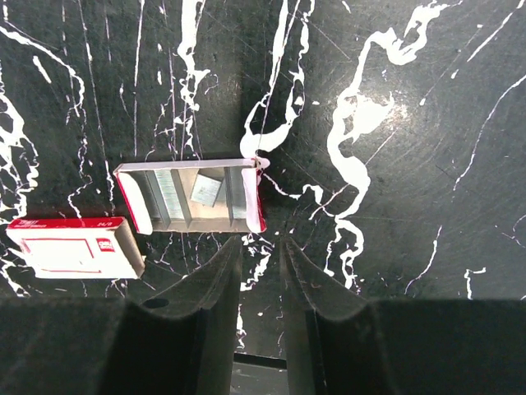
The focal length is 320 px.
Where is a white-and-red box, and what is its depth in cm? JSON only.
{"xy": [85, 247], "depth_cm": 18.2}
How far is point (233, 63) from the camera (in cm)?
13.1
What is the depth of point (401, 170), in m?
0.152
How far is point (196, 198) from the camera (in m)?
0.162
